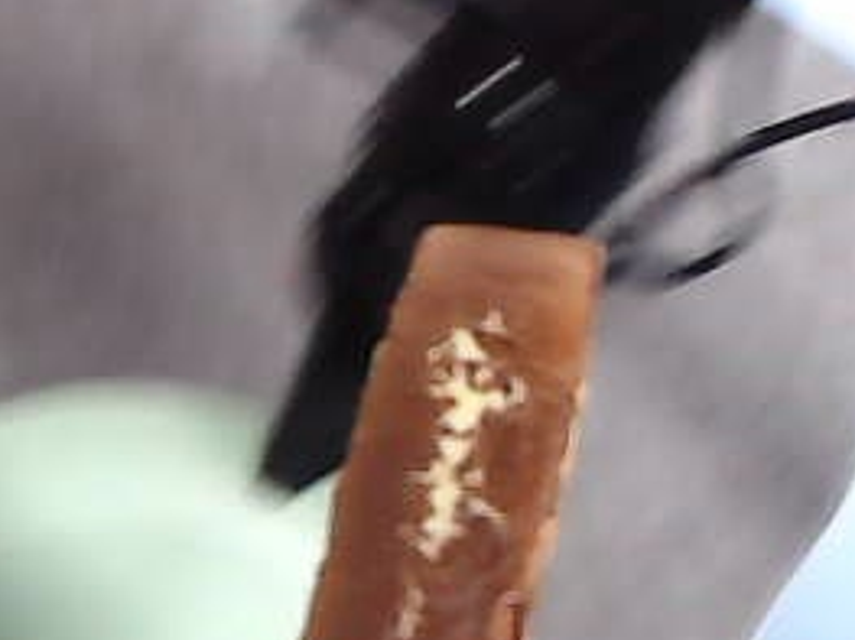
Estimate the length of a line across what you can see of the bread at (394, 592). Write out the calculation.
True size ≈ 1.5 cm
Endpoints: (320, 577), (524, 619)
Size in the image = √((524 − 320)² + (619 − 577)²) = 208 px
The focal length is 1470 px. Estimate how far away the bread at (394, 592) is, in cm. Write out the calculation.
Distance from the camera = focal length × true size ÷ size in the image = 1470 × 1.5 ÷ 208 = 10.6 cm
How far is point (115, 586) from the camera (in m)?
0.49
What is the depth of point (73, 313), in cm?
58.1
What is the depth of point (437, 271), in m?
0.12
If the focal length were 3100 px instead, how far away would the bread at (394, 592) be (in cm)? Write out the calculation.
Distance from the camera = focal length × true size ÷ size in the image = 3100 × 1.5 ÷ 208 = 22.4 cm
